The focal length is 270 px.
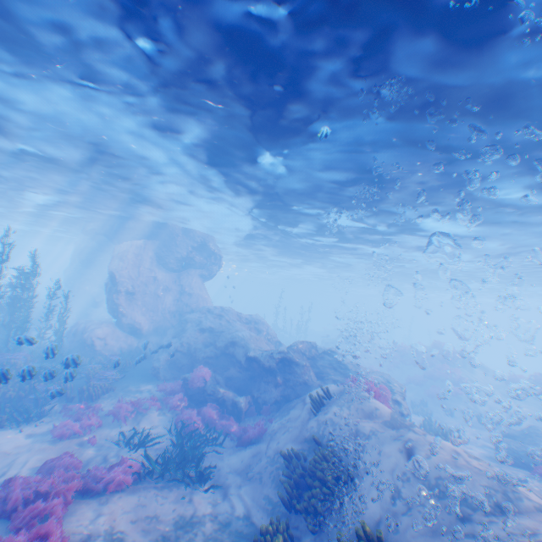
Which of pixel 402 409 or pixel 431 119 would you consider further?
pixel 402 409

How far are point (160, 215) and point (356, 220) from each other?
53.8 feet

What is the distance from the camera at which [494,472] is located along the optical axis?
6508 mm

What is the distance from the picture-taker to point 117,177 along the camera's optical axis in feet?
53.8

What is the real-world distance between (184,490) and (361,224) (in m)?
17.6

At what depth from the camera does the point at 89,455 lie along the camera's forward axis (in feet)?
33.4

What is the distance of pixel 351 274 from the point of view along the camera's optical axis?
4516cm

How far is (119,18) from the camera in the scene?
656 centimetres

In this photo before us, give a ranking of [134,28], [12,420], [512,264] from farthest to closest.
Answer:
1. [512,264]
2. [12,420]
3. [134,28]

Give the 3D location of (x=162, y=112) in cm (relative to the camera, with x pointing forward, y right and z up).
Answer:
(984, -395, 577)

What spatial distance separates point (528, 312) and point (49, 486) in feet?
344

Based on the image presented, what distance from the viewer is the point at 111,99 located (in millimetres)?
9500

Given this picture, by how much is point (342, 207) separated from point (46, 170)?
725 inches

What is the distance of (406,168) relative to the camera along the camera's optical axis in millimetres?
11461

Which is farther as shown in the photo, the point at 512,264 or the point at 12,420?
the point at 512,264

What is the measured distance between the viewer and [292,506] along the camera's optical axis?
7.86 meters

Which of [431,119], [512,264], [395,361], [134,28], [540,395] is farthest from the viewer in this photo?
[395,361]

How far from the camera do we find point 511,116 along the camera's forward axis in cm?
803

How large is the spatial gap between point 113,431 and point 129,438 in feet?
2.78

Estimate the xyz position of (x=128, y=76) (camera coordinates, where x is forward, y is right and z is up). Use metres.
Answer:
(8.37, -4.41, 6.00)

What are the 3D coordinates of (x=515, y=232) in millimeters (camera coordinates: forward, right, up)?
(17172, 15482, 2442)

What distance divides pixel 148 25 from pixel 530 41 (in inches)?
346

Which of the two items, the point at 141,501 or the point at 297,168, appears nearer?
the point at 141,501
